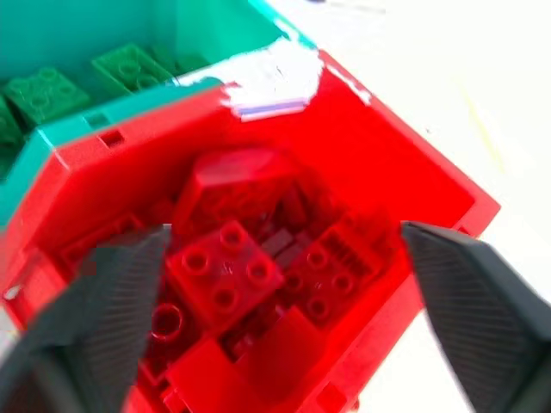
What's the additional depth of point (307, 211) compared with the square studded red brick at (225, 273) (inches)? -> 2.5
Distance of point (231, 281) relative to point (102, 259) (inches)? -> 2.3
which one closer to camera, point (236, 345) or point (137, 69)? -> point (236, 345)
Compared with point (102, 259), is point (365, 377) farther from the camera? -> Yes
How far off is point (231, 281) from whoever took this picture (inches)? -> 4.9
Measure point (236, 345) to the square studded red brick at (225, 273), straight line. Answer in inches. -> 1.1
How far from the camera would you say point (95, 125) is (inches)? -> 4.5
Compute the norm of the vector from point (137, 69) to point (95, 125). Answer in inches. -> 4.4
